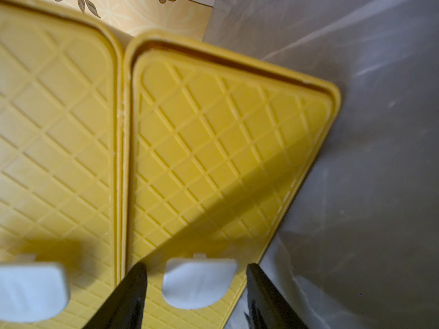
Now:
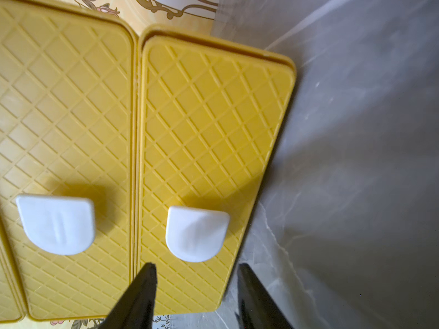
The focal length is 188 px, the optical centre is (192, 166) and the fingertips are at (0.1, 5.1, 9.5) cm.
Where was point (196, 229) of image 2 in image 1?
[199, 279]
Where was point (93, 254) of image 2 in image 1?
[70, 308]
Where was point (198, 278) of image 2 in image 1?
[202, 320]
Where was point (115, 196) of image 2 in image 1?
[95, 250]
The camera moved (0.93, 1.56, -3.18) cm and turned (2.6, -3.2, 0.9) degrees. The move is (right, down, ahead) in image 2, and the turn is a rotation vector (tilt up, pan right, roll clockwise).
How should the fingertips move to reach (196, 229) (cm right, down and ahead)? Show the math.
In image 1: (199, 279)
Lens distortion: small
With the camera's turn undone = (199, 279) rotated by (-2.6, 3.2, -0.9) degrees = (212, 291)
Disparity in y = 291 - 229 = 62 px
Pixels from centre = 291 - 166 = 125 px
Depth = (focal length · move down - pixels from centre · move ahead) / disparity = (188 · 1.56 - 125 · (-3.18)) / 62 = (293.28 - (-397.5)) / 62 = 690.78 / 62 = 11.1 cm
Right of the camera ≈ 0.3 cm
Down from the camera ≈ 3.5 cm
Offset = (right, down, depth) - fingertips = (0.3, 3.5, 11.1) - (0.1, 5.1, 9.5) = (0.2, -1.6, 1.6) cm
Between the fingers? no
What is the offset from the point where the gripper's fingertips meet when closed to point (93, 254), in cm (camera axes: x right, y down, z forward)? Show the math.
In image 1: (70, 308)
Lens distortion: small
With the camera's turn undone = (70, 308) rotated by (-2.6, 3.2, -0.9) degrees = (83, 319)
Disparity in y = 319 - 254 = 65 px
Pixels from centre = 319 - 166 = 153 px
Depth = (focal length · move down - pixels from centre · move ahead) / disparity = (188 · 1.56 - 153 · (-3.18)) / 65 = (293.28 - (-486.54)) / 65 = 779.82 / 65 = 12.0 cm
Right of the camera ≈ -6.3 cm
Down from the camera ≈ 5.3 cm
Offset = (right, down, depth) - fingertips = (-6.3, 5.3, 12.0) - (0.1, 5.1, 9.5) = (-6.4, 0.2, 2.5) cm
Between the fingers? no
